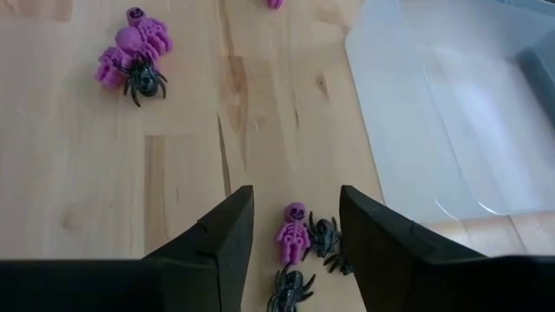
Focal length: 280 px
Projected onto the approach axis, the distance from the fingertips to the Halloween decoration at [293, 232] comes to 3.9 cm.
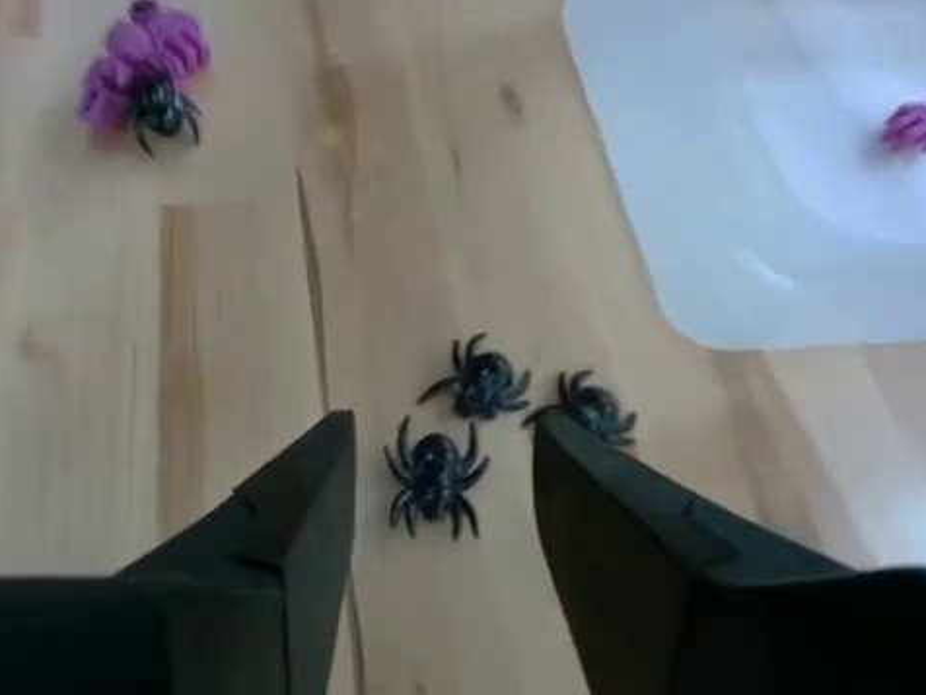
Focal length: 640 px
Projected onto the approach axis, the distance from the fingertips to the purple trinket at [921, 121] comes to 16.3 cm.
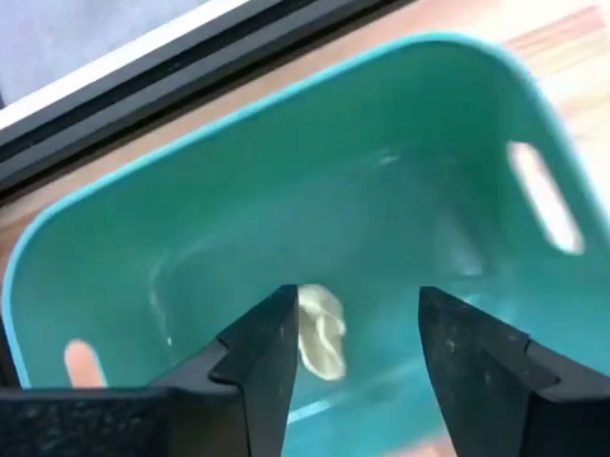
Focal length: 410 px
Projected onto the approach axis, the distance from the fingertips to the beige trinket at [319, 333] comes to 3.6 cm.
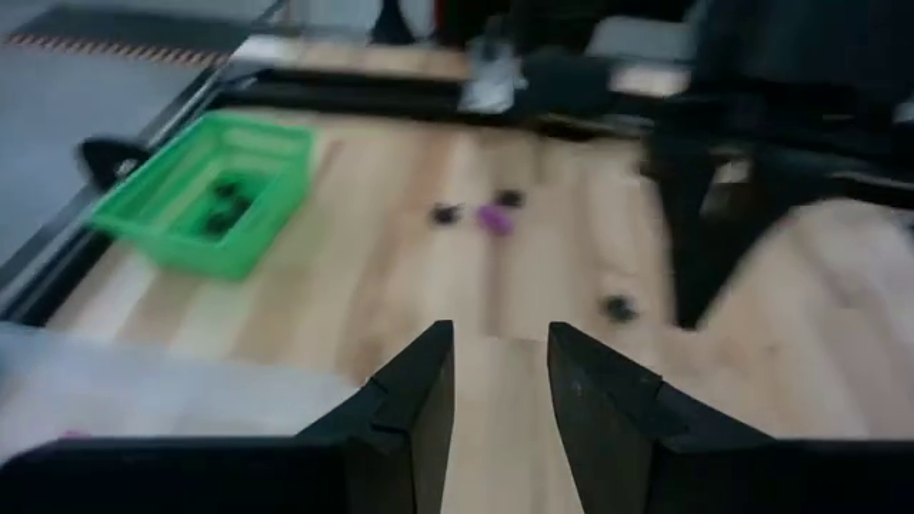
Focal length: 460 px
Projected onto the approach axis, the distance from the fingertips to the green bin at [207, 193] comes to 32.5 cm.
